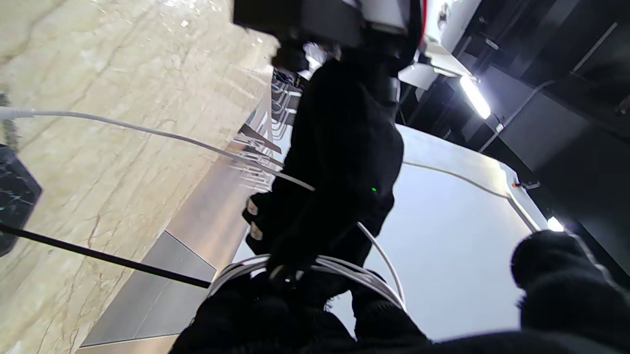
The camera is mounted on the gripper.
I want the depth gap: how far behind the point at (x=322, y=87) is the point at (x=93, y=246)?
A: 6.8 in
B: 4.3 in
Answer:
A
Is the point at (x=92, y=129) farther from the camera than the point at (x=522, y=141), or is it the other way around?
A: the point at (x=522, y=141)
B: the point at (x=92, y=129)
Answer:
A
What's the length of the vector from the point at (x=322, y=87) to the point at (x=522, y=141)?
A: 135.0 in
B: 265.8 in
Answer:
A
